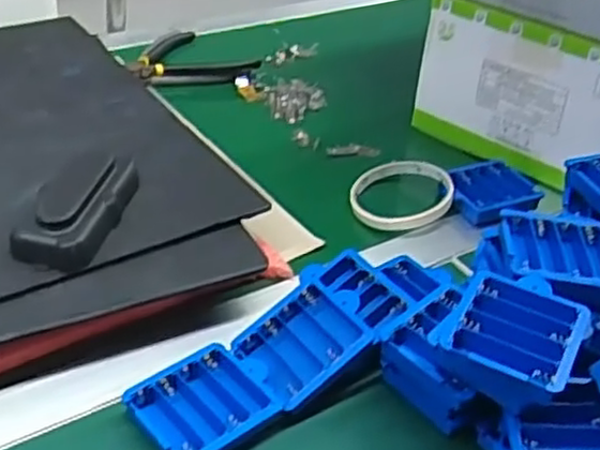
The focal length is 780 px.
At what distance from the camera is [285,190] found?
64.8 centimetres

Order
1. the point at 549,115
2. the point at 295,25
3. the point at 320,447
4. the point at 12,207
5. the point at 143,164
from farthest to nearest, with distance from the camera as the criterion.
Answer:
the point at 295,25
the point at 549,115
the point at 143,164
the point at 12,207
the point at 320,447

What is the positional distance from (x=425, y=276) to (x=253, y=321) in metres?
0.132

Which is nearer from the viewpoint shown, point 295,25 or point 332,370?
point 332,370

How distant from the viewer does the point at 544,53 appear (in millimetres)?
617

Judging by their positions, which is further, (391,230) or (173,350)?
(391,230)

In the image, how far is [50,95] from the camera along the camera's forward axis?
63.5 centimetres

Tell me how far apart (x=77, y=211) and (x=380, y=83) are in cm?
42.1

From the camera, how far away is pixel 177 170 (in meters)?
0.569

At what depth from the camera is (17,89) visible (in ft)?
2.089

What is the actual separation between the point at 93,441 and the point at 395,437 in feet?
0.558

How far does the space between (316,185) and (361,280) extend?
165 mm

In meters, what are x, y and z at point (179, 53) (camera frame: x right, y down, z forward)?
(-0.125, -0.179, 0.810)

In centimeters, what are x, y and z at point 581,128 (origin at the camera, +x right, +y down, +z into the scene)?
(22.6, -7.8, 62.2)

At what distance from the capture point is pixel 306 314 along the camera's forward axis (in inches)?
19.13

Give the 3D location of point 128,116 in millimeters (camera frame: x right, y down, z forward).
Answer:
(-137, -87, 621)

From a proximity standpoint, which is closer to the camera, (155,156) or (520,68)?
(155,156)

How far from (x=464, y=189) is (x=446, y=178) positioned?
0.026 meters

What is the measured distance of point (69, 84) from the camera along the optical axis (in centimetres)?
65.3

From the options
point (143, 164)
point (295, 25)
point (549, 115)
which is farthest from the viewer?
point (295, 25)

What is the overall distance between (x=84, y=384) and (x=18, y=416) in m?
0.038

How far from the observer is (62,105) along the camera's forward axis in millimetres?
625

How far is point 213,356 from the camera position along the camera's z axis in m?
0.468
